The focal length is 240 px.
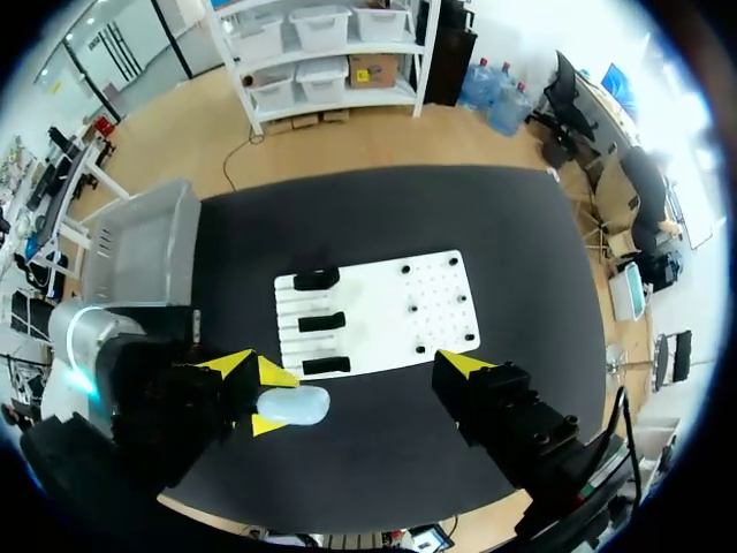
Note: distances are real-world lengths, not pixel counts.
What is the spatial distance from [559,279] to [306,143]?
152.0 centimetres

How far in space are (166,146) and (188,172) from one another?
646 mm

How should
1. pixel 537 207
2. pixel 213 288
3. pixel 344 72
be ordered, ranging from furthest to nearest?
1. pixel 344 72
2. pixel 537 207
3. pixel 213 288

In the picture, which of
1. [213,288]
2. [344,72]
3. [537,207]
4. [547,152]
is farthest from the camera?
[547,152]

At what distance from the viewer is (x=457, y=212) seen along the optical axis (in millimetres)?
396

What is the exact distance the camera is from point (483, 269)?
14.37 inches

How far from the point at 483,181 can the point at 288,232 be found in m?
0.385

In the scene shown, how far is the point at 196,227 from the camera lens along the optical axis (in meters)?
0.400

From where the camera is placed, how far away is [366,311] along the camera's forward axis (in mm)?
346

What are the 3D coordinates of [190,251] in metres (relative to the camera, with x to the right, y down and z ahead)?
(-0.301, -0.031, 0.375)

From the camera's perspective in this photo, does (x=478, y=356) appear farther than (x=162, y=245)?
No

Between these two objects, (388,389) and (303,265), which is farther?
(303,265)

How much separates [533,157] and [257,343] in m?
2.127

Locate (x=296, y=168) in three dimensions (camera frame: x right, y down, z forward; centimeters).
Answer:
(-34.6, -60.1, 134.9)

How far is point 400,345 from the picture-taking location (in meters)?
0.331

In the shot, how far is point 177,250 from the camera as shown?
32.7cm

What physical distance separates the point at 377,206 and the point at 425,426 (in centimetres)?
36.3

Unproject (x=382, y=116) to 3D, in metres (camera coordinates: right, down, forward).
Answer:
(0.202, -1.072, 1.473)

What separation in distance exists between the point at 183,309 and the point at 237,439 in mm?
246

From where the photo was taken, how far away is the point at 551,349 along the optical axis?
31.6cm

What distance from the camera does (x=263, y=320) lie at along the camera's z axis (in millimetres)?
352

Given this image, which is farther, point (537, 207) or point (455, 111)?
point (455, 111)

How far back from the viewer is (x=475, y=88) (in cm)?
130.9
